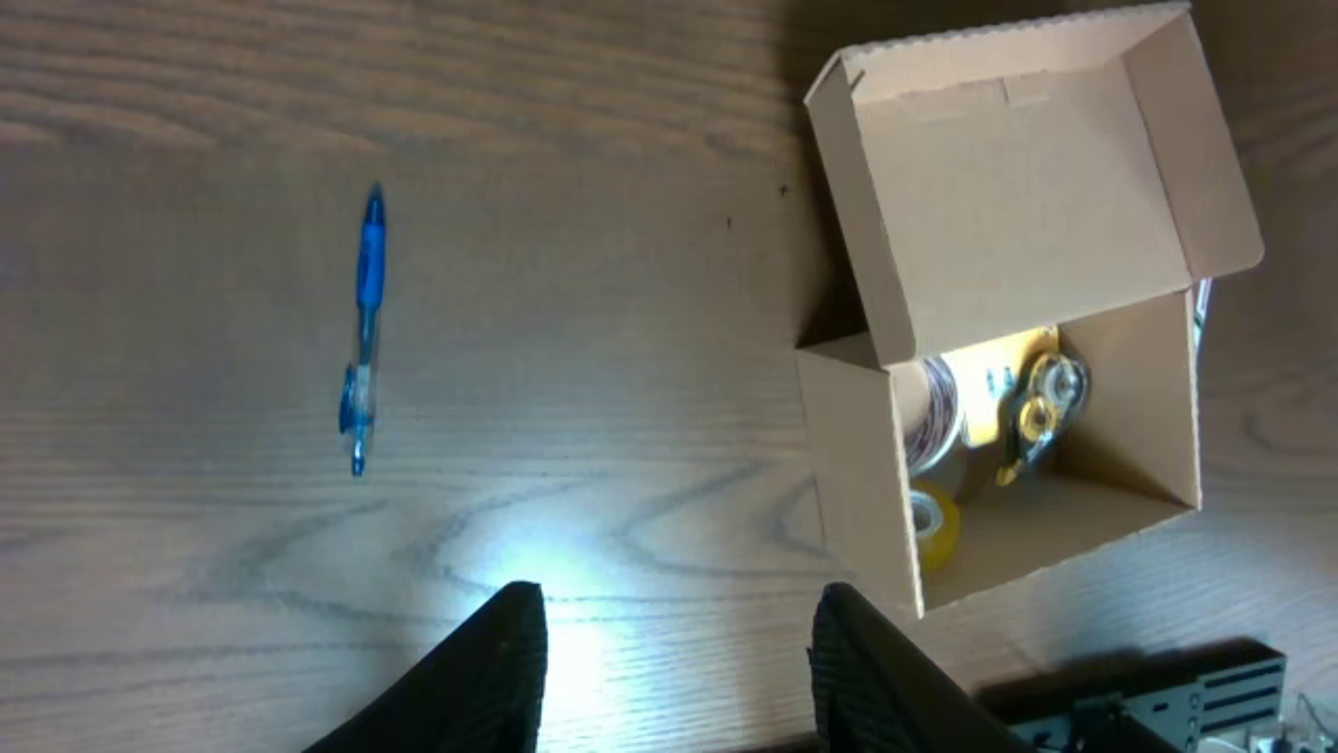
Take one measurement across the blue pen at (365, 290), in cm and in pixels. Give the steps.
True size ≈ 14.5 cm
Endpoints: (352, 471), (373, 187)
Size in pixels = √((373 − 352)² + (471 − 187)²) = 285 px
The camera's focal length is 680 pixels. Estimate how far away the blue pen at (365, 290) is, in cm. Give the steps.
Depth = focal length × true size ÷ size in pixels = 680 × 14.5 ÷ 285 = 34.6 cm
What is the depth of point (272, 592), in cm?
35.3
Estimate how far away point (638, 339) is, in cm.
38.6
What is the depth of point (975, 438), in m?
0.43
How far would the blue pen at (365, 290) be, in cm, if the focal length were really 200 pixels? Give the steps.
Depth = focal length × true size ÷ size in pixels = 200 × 14.5 ÷ 285 = 10.2 cm
